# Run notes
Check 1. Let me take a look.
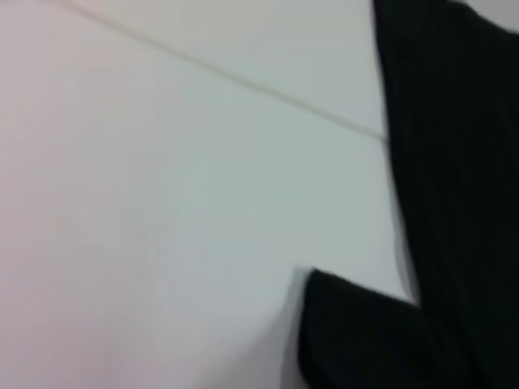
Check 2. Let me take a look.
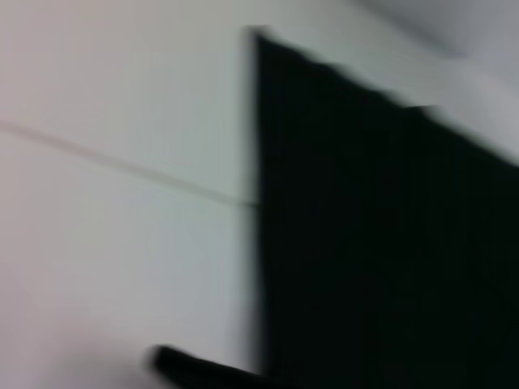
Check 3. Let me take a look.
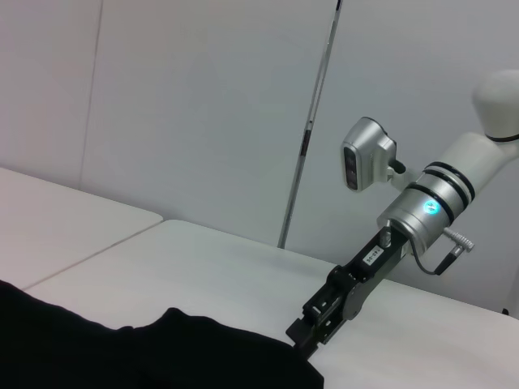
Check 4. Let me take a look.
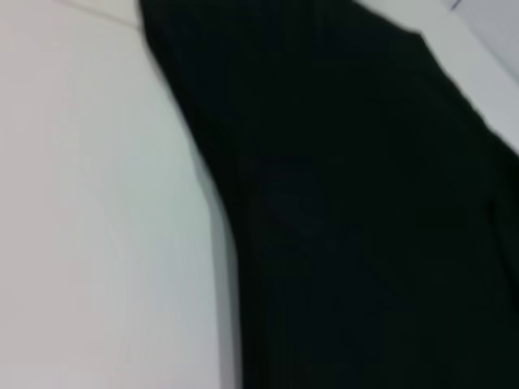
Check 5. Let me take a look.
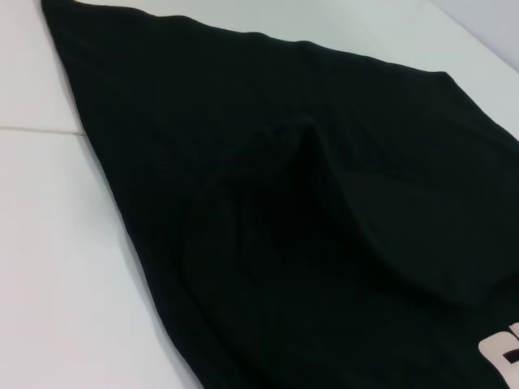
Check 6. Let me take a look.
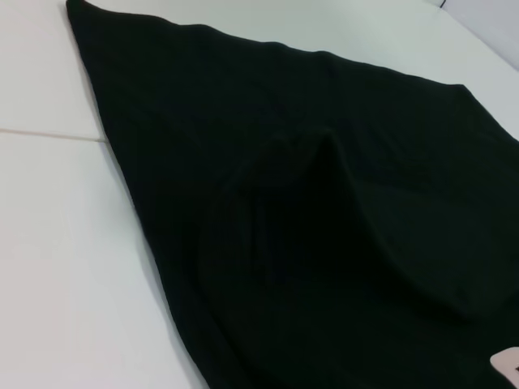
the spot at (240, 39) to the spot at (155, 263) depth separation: 24 cm
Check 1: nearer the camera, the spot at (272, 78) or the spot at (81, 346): the spot at (81, 346)
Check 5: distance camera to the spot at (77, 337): 20 cm
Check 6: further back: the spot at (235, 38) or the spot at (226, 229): the spot at (235, 38)
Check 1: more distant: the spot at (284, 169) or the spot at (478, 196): the spot at (478, 196)
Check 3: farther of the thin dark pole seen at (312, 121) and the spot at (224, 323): the thin dark pole seen at (312, 121)
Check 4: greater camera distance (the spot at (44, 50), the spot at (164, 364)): the spot at (44, 50)
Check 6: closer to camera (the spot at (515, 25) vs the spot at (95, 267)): the spot at (95, 267)
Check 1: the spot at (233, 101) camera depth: 33 cm
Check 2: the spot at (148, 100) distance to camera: 37 cm
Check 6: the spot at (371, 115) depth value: 48 cm
